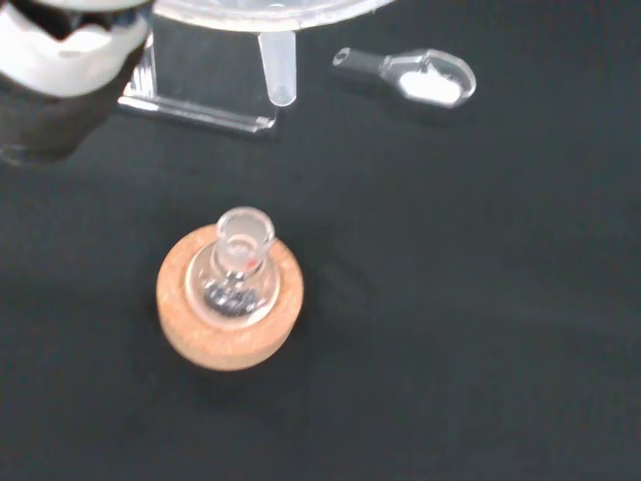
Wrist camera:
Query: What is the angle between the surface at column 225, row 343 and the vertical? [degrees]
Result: 79 degrees
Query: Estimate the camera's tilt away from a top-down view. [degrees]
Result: 29 degrees
